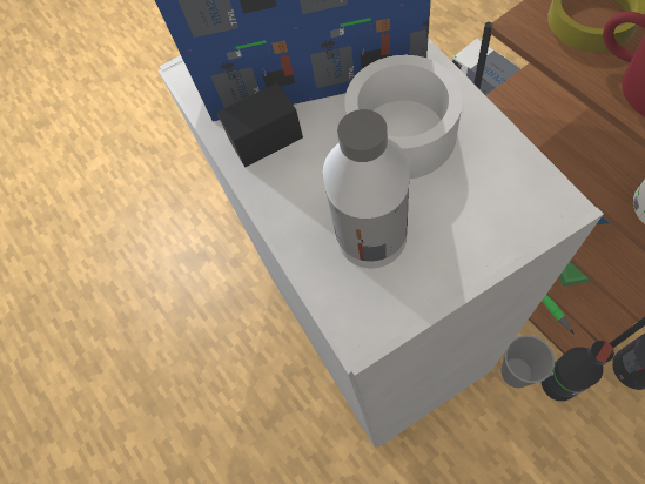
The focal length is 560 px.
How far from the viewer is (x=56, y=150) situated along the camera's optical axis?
132.6 cm

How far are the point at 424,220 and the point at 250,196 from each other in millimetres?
154

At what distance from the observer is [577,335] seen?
3.276 feet

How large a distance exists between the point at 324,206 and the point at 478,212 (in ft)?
0.43

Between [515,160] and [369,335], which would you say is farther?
[515,160]

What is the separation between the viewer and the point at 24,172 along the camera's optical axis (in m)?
1.31

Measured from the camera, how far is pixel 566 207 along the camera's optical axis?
0.46m

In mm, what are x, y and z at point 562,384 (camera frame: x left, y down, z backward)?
(-379, 226, -885)

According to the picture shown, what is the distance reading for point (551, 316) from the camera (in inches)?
40.08

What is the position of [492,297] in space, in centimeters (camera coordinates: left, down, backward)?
(-14.6, 4.8, -47.8)

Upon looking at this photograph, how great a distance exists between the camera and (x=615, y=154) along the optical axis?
2.232ft

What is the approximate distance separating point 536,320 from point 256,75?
0.75 m

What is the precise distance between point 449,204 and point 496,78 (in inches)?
24.78

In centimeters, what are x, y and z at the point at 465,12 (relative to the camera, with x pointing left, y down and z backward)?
(-35.2, -56.3, -136.2)

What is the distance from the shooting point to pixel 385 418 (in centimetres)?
72.2

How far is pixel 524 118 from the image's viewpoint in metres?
0.72

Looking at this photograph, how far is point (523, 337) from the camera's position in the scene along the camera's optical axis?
91.6 cm

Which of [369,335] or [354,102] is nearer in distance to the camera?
[369,335]

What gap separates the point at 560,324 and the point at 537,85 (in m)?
0.47

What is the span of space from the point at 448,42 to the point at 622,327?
783mm
